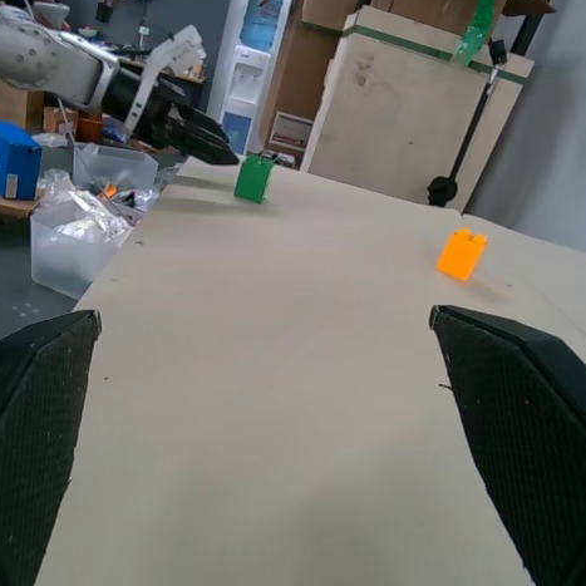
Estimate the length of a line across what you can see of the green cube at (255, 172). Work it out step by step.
Real size ~ 4.8 cm
Edges: (247, 200), (260, 155)
Size in the image = sqrt((260 - 247)**2 + (200 - 155)**2) = 47 px
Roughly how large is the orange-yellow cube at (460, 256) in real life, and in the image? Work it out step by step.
Real size ~ 4.7 cm
Edges: (451, 275), (472, 233)
Size in the image = sqrt((472 - 451)**2 + (275 - 233)**2) = 47 px
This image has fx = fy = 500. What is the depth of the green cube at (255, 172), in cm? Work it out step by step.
Distance = focal length * real size / size in the image = 500 * 4.8 / 47 = 51.1 cm
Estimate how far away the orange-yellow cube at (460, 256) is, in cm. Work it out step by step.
Distance = focal length * real size / size in the image = 500 * 4.7 / 47 = 50.0 cm
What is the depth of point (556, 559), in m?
0.07
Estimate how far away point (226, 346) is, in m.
0.28
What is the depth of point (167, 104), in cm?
48.2
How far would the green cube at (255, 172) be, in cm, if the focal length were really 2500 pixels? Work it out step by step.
Distance = focal length * real size / size in the image = 2500 * 4.8 / 47 = 255.3 cm
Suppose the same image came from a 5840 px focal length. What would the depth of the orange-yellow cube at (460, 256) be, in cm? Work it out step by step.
Distance = focal length * real size / size in the image = 5840 * 4.7 / 47 = 584.0 cm
